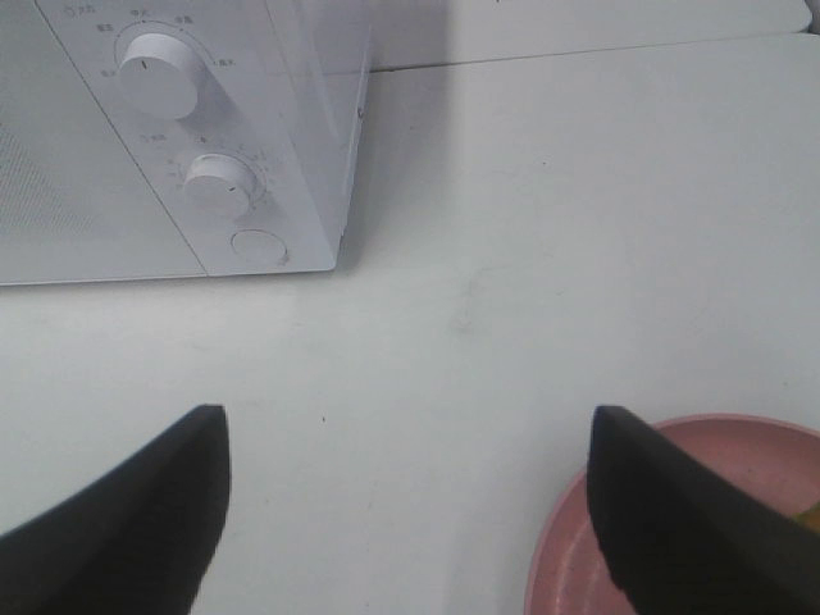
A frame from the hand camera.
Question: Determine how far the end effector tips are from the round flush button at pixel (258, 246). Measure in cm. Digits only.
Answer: 32

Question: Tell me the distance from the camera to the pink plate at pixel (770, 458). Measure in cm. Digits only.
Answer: 32

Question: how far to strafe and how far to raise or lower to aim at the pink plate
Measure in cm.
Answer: right by 18 and down by 13

